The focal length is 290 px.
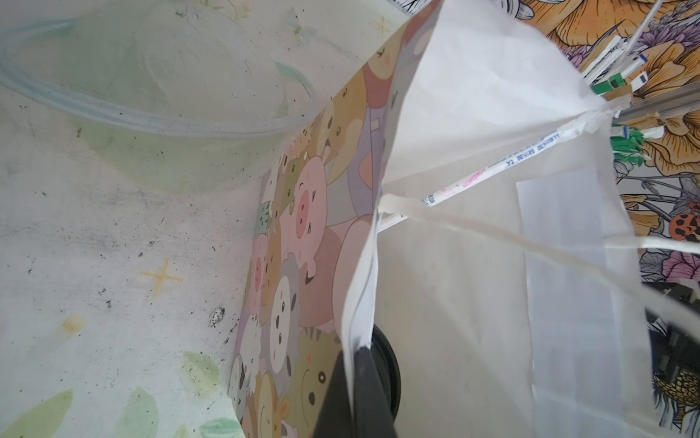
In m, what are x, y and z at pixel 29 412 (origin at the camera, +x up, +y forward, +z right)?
(-0.127, 0.212, -0.224)

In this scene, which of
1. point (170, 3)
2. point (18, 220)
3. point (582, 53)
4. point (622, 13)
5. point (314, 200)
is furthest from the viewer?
point (582, 53)

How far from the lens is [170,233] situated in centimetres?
26.1

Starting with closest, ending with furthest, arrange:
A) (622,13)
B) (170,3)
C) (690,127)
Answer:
(170,3), (622,13), (690,127)

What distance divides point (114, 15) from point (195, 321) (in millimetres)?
268

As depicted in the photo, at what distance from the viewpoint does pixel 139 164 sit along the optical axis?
0.254 meters

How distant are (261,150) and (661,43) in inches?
27.87

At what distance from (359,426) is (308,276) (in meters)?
0.073

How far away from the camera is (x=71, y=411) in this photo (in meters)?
0.222

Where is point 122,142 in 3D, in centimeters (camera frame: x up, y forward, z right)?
(6.3, 24.9, -19.6)

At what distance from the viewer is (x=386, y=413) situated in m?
0.070

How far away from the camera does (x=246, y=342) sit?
23.6 centimetres

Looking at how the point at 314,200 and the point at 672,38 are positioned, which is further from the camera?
the point at 672,38

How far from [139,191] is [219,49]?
6.26 inches

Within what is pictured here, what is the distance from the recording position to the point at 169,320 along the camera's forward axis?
25.5 centimetres

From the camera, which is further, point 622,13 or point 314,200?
point 622,13

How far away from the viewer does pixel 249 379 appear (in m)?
0.207

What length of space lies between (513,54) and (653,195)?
2.648ft

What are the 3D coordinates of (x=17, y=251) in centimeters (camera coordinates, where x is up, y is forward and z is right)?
(-2.1, 21.4, -24.0)

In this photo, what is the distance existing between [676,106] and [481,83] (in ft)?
2.748

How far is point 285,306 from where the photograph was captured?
6.26 inches

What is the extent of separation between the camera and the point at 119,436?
0.767ft

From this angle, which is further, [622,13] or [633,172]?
[633,172]
